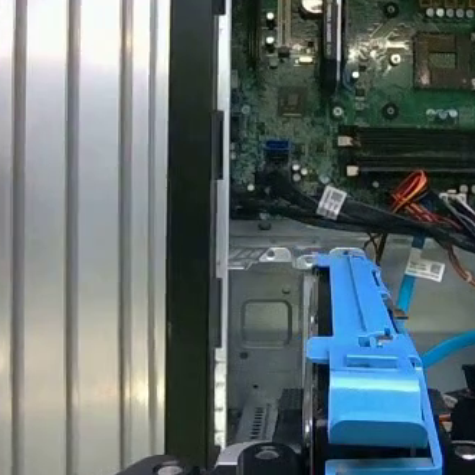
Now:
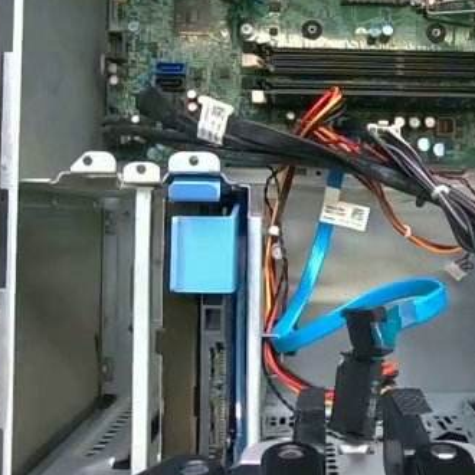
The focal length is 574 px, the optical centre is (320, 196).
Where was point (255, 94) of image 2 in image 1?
[349, 169]
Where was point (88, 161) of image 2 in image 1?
[271, 254]
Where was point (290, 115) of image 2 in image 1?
[375, 184]
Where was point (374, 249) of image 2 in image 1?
[440, 289]
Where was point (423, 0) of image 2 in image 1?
out of view
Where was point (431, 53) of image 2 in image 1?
out of view
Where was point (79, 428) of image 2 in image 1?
hidden
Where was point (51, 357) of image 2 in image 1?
hidden
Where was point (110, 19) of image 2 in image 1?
hidden
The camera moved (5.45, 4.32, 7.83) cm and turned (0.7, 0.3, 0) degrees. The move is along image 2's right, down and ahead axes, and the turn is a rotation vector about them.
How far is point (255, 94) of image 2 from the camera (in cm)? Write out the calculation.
Same point in image 1: (349, 169)
Lens distortion: small
Without the rotation = (349, 169) rotated by (-0.7, -0.3, 0) degrees = (346, 176)
Shift in x = 346 − 255 = 91 px
Pixels from centre = 346 − 320 = 26 px
Depth = (focal length × move right − pixels from centre × move ahead) ÷ shift = (574 × 5.45 − 26 × 7.83) ÷ 91 = (3128.3 − 203.58) ÷ 91 = 2924.72 ÷ 91 = 32.1 cm
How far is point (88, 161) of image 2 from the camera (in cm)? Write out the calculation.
Same point in image 1: (271, 254)
Lens distortion: small
Without the rotation = (271, 254) rotated by (-0.7, -0.3, 0) degrees = (268, 261)
Shift in x = 268 − 88 = 180 px
Pixels from centre = 268 − 320 = -52 px
Depth = (focal length × move right − pixels from centre × move ahead) ÷ shift = (574 × 5.45 − (-52) × 7.83) ÷ 180 = (3128.3 − (-407.16)) ÷ 180 = 3535.46 ÷ 180 = 19.6 cm
